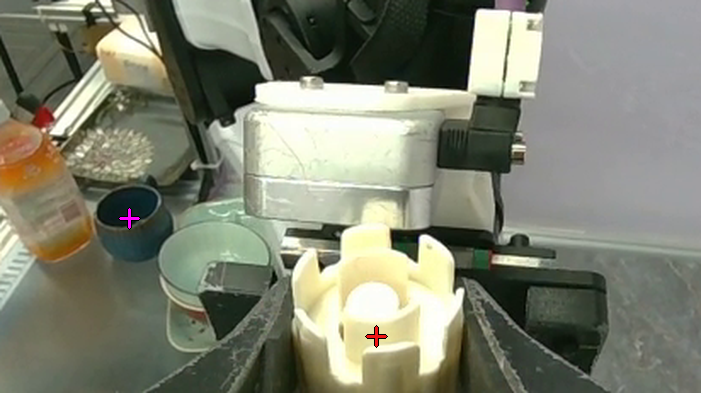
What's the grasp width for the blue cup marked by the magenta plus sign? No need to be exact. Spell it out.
Nine centimetres

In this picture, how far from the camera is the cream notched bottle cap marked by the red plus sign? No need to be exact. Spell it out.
Eleven centimetres

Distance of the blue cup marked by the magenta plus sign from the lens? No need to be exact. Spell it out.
Eighty-one centimetres

